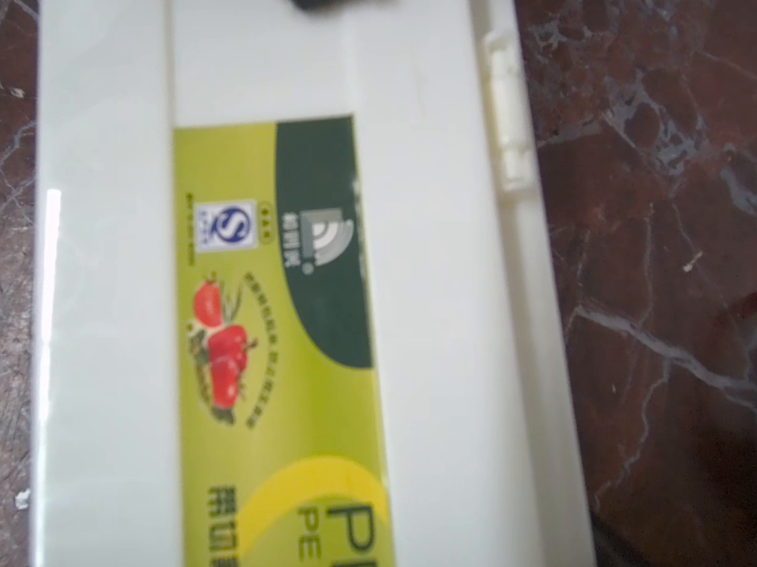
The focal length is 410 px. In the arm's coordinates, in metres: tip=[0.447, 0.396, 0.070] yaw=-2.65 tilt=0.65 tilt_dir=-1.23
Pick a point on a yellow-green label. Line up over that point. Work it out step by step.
Yellow-green label: at (288, 522)
Going straight down, the gripper lands at: (341, 511)
Gap right in the picture ≈ -0.012 m
Gap up in the picture ≈ 0.009 m (measured in the arm's xy plane; from this camera angle, the point appears below the landing spot)
Picture right, in the arm's axes = (cos(yaw), sin(yaw)) = (cos(-2.65), sin(-2.65)) = (-0.882, -0.472)
Picture up, in the arm's axes = (-sin(yaw), cos(yaw)) = (0.472, -0.882)
Move = gap right * picture right + gap up * picture up = -0.012 * (-0.882, -0.472) + 0.009 * (0.472, -0.882) = (0.015, -0.002) m
New position = tip + move = (0.447, 0.396) + (0.015, -0.002) = (0.462, 0.394) m
Length of the move = sqrt(0.015^2 + (-0.002)^2) = 0.015 m
Already lined up (within 0.02 m)? 0.015 < 0.02, so yes
